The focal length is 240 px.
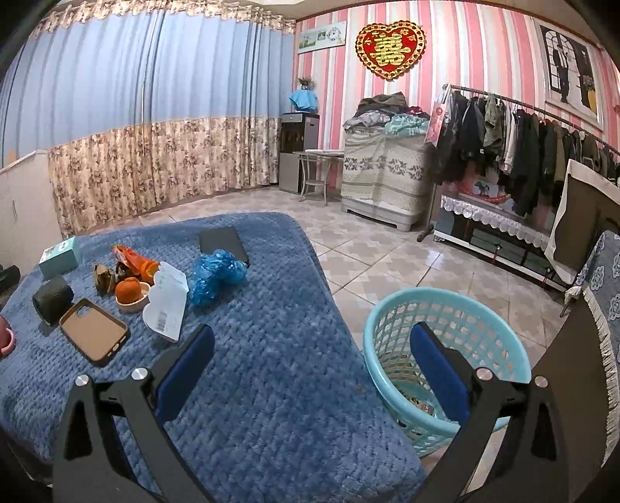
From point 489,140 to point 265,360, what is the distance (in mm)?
1903

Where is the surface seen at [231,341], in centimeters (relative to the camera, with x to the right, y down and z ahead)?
(-9.3, 10.2, 25.5)

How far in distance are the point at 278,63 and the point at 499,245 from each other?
3.267 metres

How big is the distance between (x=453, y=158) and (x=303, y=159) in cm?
173.9

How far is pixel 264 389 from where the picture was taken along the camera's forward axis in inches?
8.07

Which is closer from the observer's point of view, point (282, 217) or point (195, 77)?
point (282, 217)

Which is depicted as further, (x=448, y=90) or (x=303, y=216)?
(x=303, y=216)

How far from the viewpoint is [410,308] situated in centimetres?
35.6

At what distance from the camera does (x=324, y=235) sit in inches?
70.94

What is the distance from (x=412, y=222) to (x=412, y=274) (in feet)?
2.586

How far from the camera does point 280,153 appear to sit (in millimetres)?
2905

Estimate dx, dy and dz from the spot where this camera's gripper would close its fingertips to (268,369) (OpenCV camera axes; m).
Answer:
(-0.045, 0.084, 0.097)

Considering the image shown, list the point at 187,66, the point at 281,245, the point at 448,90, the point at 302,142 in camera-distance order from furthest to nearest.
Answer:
the point at 302,142, the point at 187,66, the point at 448,90, the point at 281,245

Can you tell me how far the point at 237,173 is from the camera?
108.68 inches

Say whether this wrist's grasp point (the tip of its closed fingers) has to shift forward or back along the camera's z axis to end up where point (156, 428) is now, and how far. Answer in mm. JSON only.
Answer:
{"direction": "back", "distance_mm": 90}

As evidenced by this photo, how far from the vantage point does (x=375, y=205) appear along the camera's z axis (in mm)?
2061

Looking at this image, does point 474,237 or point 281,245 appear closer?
point 281,245

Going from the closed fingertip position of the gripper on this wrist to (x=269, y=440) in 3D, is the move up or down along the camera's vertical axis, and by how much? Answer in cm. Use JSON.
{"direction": "down", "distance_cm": 12.5}

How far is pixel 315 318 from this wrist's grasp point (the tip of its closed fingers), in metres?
0.181

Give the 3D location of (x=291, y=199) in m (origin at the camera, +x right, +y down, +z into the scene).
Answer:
(-0.225, -0.620, 2.655)

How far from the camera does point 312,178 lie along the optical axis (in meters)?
2.799

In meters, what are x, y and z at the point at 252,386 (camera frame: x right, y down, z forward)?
(-0.058, 0.132, 0.207)

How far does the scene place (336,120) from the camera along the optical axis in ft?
8.331

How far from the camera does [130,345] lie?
0.715 feet

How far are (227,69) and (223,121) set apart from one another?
669 mm

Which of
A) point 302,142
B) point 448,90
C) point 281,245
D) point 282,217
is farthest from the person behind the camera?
point 302,142

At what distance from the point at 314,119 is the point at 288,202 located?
1142mm
